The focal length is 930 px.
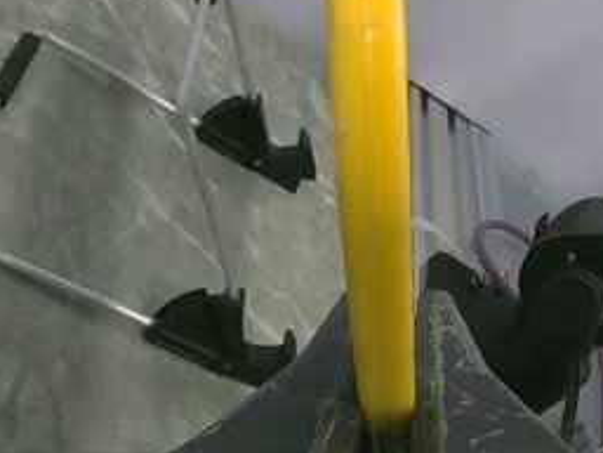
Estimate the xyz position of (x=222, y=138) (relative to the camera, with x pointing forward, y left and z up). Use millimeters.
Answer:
(548, 44, 51)

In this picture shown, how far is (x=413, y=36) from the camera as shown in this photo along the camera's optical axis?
72.3 centimetres

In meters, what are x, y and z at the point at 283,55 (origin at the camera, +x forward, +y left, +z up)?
(0.664, 0.011, 0.122)

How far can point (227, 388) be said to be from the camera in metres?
0.45

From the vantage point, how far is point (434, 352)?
112 mm

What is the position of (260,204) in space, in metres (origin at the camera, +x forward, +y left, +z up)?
(0.544, 0.022, 0.013)

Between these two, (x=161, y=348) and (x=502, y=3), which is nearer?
(x=161, y=348)

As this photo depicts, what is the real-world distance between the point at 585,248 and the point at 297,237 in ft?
0.56

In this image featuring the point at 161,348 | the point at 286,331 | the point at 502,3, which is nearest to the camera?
the point at 161,348

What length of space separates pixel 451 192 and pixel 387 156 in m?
0.62

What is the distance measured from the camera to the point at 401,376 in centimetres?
9.1

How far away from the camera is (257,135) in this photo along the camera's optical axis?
54.8 cm

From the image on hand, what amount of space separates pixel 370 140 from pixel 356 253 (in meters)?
0.01

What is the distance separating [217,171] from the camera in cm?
54.0

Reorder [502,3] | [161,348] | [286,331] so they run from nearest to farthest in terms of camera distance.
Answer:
[161,348] → [286,331] → [502,3]

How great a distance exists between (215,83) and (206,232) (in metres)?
0.13

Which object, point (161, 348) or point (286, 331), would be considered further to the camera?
point (286, 331)

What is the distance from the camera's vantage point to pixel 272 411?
96mm

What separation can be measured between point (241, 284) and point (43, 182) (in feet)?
0.36

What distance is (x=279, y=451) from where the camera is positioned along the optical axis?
0.08 metres

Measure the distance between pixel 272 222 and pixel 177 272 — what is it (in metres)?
0.09

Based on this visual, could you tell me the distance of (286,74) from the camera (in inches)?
25.60
